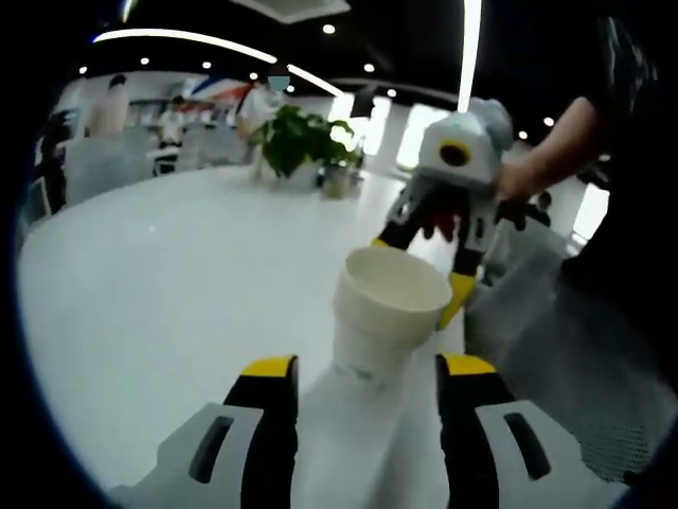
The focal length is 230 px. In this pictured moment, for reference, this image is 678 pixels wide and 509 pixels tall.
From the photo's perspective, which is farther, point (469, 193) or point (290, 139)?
point (290, 139)

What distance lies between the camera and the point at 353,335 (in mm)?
135

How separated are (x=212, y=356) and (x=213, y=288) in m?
0.10

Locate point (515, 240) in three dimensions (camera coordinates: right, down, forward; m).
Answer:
(0.880, -0.121, 1.090)

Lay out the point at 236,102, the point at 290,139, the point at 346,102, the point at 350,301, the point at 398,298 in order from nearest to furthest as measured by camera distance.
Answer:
1. the point at 350,301
2. the point at 398,298
3. the point at 290,139
4. the point at 236,102
5. the point at 346,102

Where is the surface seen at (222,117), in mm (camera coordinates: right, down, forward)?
(-2624, -2695, 2978)

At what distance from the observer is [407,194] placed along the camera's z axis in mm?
215

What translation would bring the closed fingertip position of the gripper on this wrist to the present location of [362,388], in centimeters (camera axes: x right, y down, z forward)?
(0.2, 6.1, 5.2)

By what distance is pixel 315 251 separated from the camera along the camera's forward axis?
14.89 inches

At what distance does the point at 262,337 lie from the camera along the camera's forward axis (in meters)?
0.20

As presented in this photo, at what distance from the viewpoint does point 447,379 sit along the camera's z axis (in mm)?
84

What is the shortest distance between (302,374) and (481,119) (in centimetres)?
26.9

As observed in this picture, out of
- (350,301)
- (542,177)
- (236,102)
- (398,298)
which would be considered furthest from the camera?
(236,102)

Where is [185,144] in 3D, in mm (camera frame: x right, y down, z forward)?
(-1755, -1152, 1491)

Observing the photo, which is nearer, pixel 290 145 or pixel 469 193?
pixel 469 193

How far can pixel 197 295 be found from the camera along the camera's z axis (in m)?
0.21

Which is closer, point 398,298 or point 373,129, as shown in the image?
point 398,298

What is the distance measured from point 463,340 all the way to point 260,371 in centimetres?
25.3

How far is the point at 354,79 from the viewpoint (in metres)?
3.79

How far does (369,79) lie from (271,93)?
3905 millimetres

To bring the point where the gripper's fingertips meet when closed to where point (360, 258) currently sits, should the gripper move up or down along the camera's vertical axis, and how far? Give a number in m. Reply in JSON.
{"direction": "up", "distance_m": 0.053}

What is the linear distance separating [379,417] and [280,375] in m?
0.12

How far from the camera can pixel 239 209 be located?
0.48 m

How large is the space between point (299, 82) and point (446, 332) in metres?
6.49

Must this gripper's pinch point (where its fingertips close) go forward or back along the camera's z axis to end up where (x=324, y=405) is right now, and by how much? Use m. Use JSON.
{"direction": "forward", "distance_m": 0.029}

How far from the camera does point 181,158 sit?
1.50 metres

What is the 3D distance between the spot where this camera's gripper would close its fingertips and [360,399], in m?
0.08
